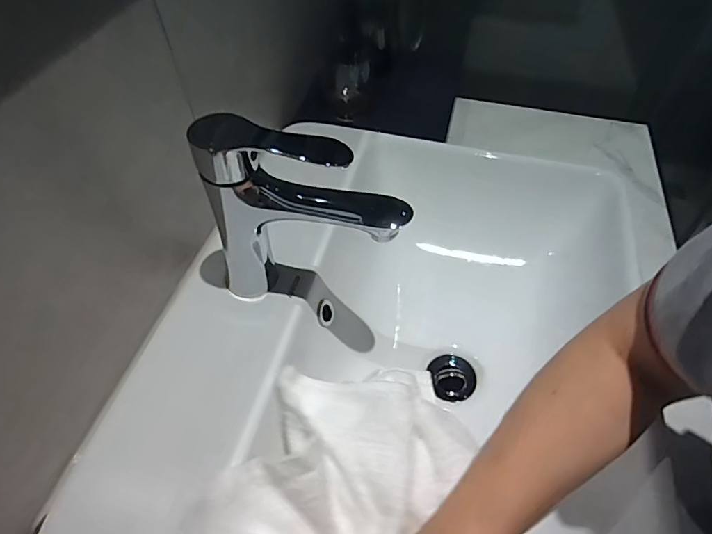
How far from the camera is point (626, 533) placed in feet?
1.140

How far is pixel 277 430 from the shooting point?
0.368 m

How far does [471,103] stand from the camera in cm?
79.6

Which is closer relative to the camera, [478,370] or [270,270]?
[270,270]

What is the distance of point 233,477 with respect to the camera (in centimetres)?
35.1

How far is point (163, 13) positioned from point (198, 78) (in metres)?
0.098

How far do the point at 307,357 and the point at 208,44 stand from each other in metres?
0.544

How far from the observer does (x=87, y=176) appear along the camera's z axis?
0.343 metres

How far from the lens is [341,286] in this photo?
54.1 centimetres

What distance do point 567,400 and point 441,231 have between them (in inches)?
13.41

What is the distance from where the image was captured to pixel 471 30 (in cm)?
103.7

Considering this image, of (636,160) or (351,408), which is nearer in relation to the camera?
(351,408)

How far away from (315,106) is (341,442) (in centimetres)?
50.5

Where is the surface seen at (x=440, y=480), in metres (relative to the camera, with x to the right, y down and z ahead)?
(0.066, 0.165, 0.354)

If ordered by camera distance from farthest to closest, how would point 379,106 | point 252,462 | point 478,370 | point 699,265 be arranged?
point 379,106 > point 478,370 > point 252,462 > point 699,265

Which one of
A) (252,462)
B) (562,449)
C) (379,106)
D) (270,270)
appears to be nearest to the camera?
(562,449)

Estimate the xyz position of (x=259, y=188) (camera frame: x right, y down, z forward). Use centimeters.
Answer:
(-7.5, -6.2, 37.1)

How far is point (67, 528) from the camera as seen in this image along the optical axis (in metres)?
0.331

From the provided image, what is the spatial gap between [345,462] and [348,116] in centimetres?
50.2

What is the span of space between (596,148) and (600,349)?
21.48 inches

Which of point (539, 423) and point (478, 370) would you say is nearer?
point (539, 423)

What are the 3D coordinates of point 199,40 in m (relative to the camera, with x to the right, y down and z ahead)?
(-0.241, -0.353, 0.744)

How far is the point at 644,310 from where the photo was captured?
0.922ft
